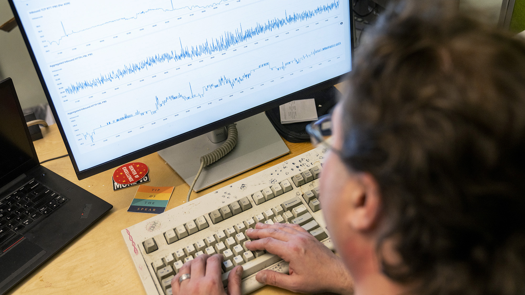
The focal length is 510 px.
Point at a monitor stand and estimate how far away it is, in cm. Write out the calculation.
Location: (232, 163)
Opposite edges: (172, 167), (280, 138)
Size in the image = √((280 − 172)² + (167 − 138)²) = 112 px
Actual size ≈ 22.1 cm
Distance from the camera = focal length × actual size / size in the image = 510 × 22.1 / 112 = 100.6 cm
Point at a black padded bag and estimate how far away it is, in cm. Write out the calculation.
Location: (300, 127)
Opposite edges: (278, 133), (338, 92)
Size in the image = √((338 − 278)² + (133 − 92)²) = 73 px
Actual size ≈ 15.3 cm
Distance from the camera = focal length × actual size / size in the image = 510 × 15.3 / 73 = 106.9 cm
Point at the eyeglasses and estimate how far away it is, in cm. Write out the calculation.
Location: (320, 131)
Opposite edges: (317, 146), (324, 115)
Size in the image = √((324 − 317)² + (146 − 115)²) = 32 px
Actual size ≈ 4.2 cm
Distance from the camera = focal length × actual size / size in the image = 510 × 4.2 / 32 = 66.9 cm
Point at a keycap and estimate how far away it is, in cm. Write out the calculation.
Location: (254, 265)
Opposite edges: (222, 279), (278, 256)
Size in the image = √((278 − 222)² + (279 − 256)²) = 61 px
Actual size ≈ 9.5 cm
Distance from the camera = focal length × actual size / size in the image = 510 × 9.5 / 61 = 79.4 cm
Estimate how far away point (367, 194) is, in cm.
57.1
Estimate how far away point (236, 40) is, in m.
0.88
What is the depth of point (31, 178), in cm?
93.9
